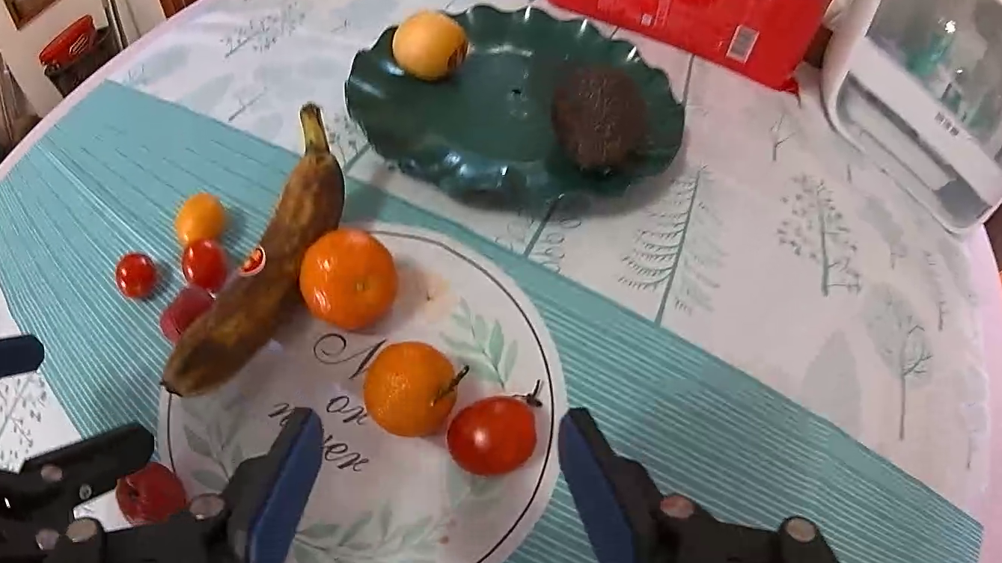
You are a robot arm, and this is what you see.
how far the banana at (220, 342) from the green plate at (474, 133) 20.5 centimeters
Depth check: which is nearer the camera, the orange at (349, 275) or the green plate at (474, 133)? The orange
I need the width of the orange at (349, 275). 4.6 centimeters
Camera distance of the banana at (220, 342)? 18.5 centimeters
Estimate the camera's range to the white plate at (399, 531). 17.8 centimeters
